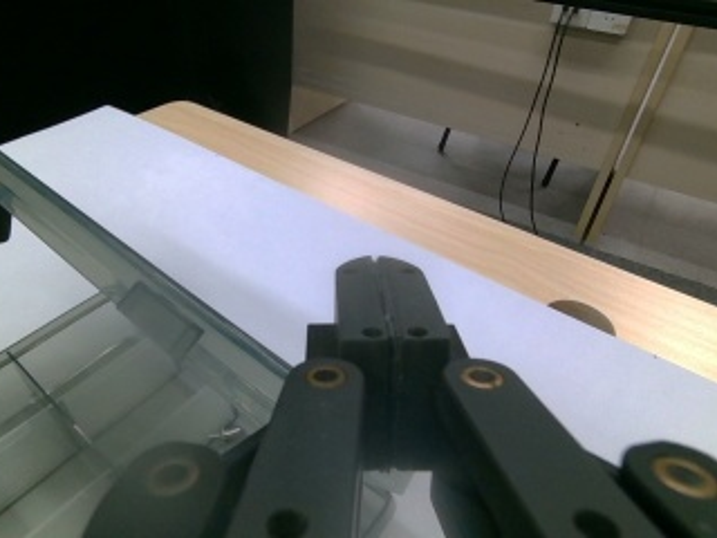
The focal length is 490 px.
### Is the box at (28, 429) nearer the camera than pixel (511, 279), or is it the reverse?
the box at (28, 429)

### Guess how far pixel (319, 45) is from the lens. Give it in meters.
~1.59 m

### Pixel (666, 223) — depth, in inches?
~64 in

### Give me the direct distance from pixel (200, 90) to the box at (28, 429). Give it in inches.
~40 in

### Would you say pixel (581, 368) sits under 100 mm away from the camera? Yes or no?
no

